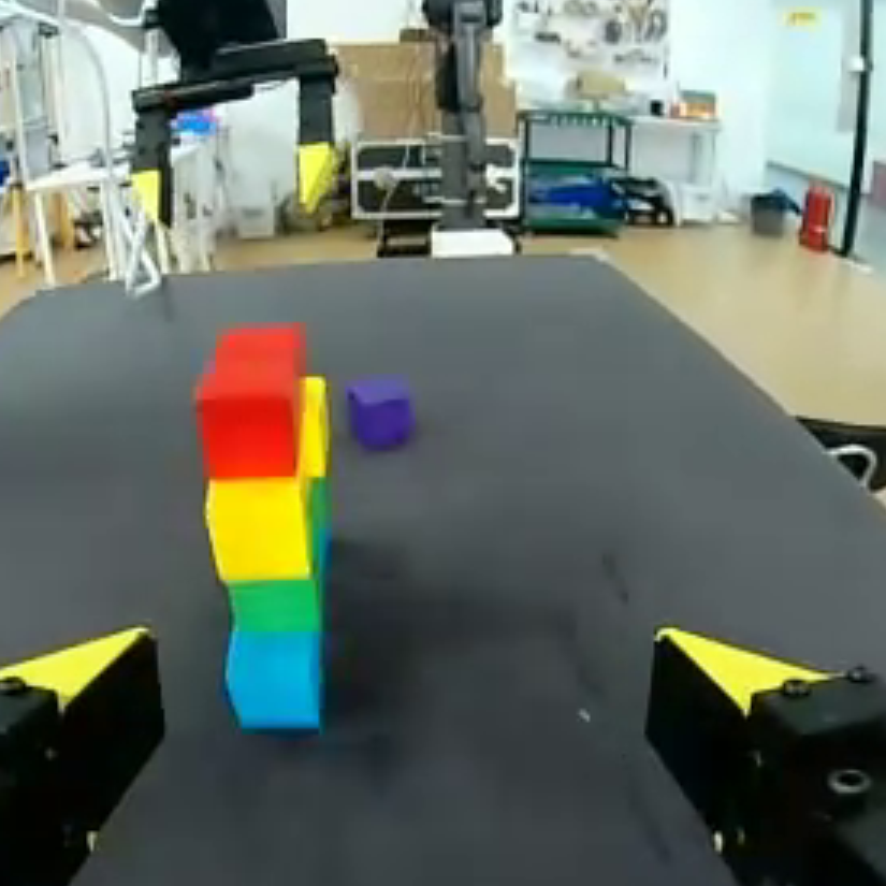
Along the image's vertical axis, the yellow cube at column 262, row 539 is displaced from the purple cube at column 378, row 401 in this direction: down.
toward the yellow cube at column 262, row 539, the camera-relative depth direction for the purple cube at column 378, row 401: closer
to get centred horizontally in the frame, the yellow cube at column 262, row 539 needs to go right.
